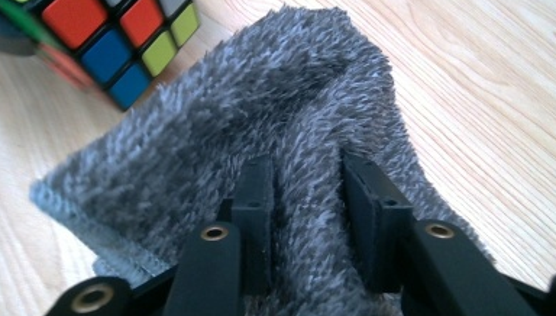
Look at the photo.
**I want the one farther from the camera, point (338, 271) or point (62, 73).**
point (62, 73)

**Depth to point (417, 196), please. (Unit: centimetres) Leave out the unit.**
11.0

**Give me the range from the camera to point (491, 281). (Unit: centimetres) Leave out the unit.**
5.1

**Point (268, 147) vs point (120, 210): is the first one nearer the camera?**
No.

